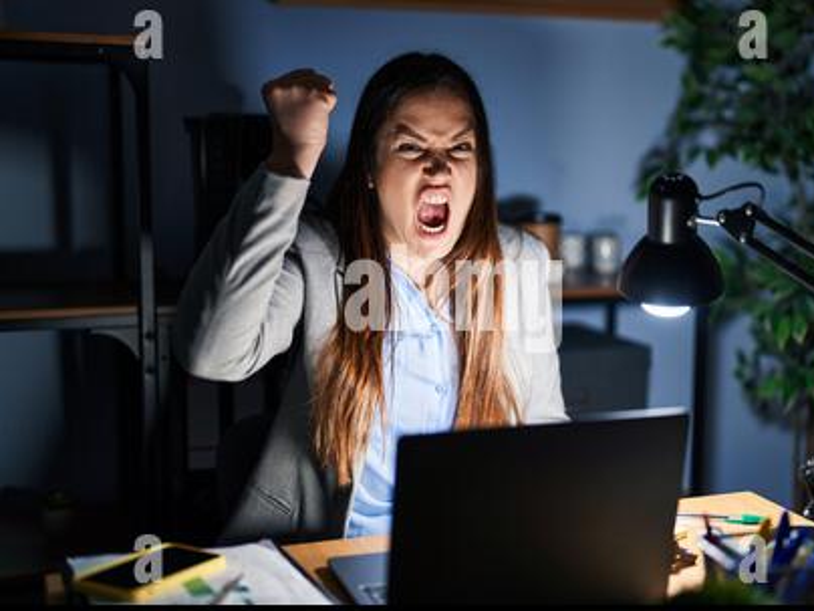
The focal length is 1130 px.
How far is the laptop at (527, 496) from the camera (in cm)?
105.6
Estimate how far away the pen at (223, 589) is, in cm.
121.5
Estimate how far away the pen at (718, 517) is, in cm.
155.5
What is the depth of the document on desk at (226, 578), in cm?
125.0
